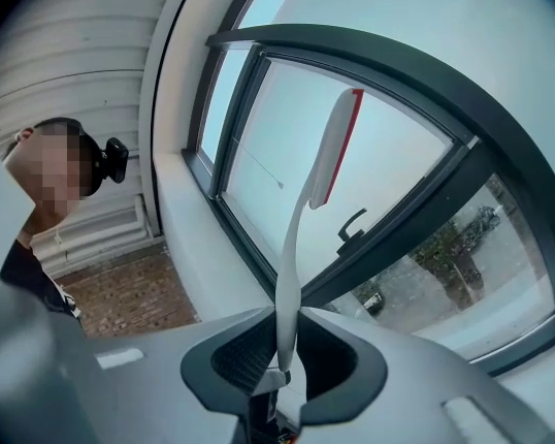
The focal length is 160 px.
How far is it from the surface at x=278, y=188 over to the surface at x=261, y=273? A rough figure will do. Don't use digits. Sixteen inches.
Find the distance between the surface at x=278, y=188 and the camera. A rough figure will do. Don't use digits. Twenty-six inches.
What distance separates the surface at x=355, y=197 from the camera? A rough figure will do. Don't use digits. Seventeen inches.
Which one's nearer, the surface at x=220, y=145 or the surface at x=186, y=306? The surface at x=220, y=145.
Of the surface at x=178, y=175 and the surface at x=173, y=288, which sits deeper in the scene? The surface at x=173, y=288.
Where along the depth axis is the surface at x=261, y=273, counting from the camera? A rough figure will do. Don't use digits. Twenty-nine inches.
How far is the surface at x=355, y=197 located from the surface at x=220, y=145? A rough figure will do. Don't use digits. Twenty-six inches.
